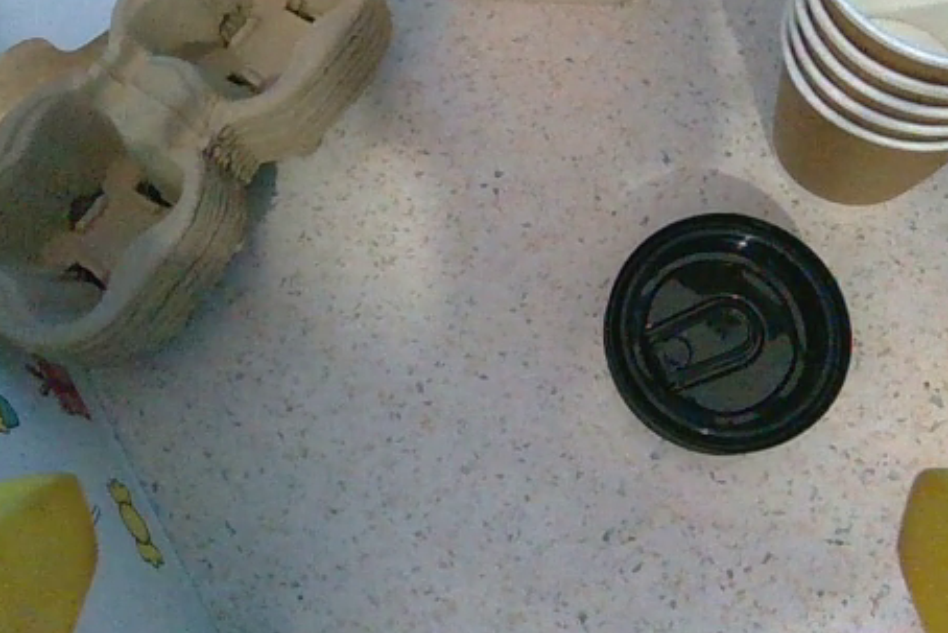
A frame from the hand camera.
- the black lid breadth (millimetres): 89
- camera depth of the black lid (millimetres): 321
